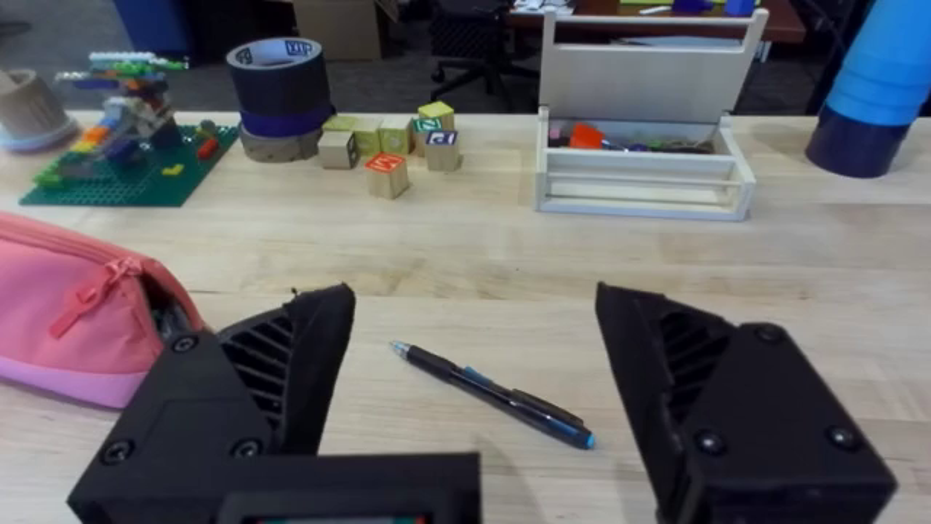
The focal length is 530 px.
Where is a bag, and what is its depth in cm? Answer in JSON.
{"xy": [80, 313], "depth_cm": 31.1}
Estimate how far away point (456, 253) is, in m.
0.44
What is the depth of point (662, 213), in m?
0.47
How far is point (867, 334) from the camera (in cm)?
36.6
